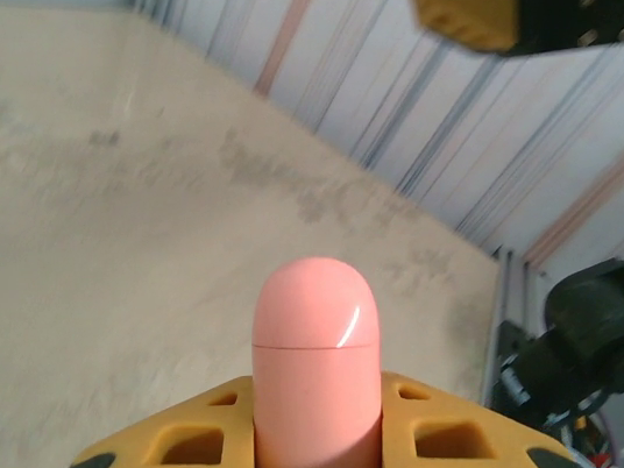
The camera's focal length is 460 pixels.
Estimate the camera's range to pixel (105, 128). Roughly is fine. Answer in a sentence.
From the lens, pixel (105, 128) is about 46 centimetres away.
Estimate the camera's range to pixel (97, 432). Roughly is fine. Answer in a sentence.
From the lens, pixel (97, 432) is about 24 centimetres away.
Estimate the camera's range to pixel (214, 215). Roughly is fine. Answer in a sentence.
From the lens, pixel (214, 215) is about 43 centimetres away.
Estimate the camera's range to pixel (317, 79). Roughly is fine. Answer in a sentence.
From the lens, pixel (317, 79) is about 74 centimetres away.
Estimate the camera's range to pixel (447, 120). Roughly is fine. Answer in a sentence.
From the lens, pixel (447, 120) is about 68 centimetres away.
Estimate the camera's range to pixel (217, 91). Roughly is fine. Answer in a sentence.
From the lens, pixel (217, 91) is about 65 centimetres away.
